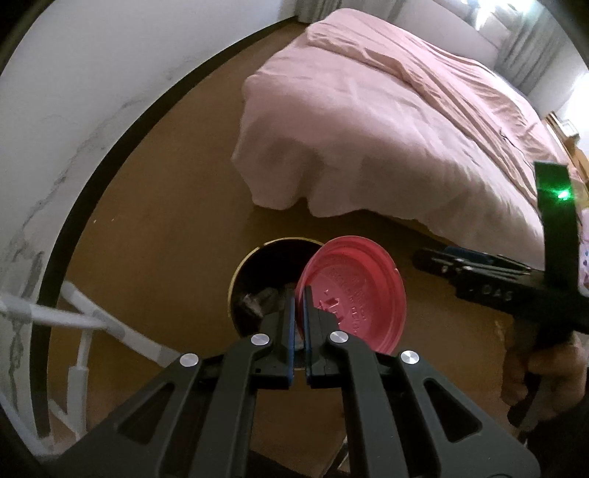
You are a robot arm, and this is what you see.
**Question:** Give the depth of the pink cover located at (385, 121) relative to the camera. Measure in cm. Round it. Use a full sentence.
**Answer:** The distance from the camera to the pink cover located at (385, 121) is 34 cm.

**Question:** Give the depth of the red plastic lid located at (357, 294) relative to the camera. Measure in cm. Round it. Use a full sentence.
**Answer:** The distance from the camera to the red plastic lid located at (357, 294) is 15 cm.

**Question:** Give the depth of pixel (286, 215) relative to the camera. Measure in cm. Round it. Tell me briefly.
**Answer:** The distance from the camera to pixel (286, 215) is 70 cm.

**Question:** Give the depth of pixel (125, 135) relative to the camera. Measure in cm. Round it. Tell me briefly.
**Answer:** The distance from the camera to pixel (125, 135) is 61 cm.

**Question:** Give the depth of pixel (409, 63) relative to the camera. Measure in cm. Round it. Tell me briefly.
**Answer:** The distance from the camera to pixel (409, 63) is 63 cm.

**Question:** Give the depth of pixel (197, 318) relative to the camera. Measure in cm. Round it. Tell me briefly.
**Answer:** The distance from the camera to pixel (197, 318) is 54 cm.

**Question:** I need the actual distance from the pink cover located at (385, 121) to the red plastic lid located at (357, 294), not the on-screen one. Measure in cm. Round it. Use a full sentence.
**Answer:** A straight line from the pink cover located at (385, 121) to the red plastic lid located at (357, 294) would be 33 cm long.

**Question:** Which one is more distant from the lens: pixel (168, 310) or pixel (322, 118)? Use a full sentence.
**Answer:** Comparing pixel (322, 118) and pixel (168, 310), the more distant object is pixel (168, 310).

